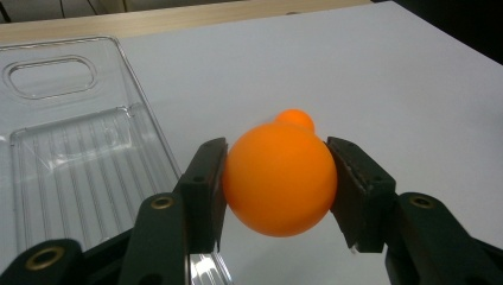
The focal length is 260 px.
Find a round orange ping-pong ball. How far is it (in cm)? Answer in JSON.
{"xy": [280, 172], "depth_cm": 7.0}
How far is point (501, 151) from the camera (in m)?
0.303
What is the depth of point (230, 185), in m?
0.077
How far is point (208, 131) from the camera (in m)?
0.247
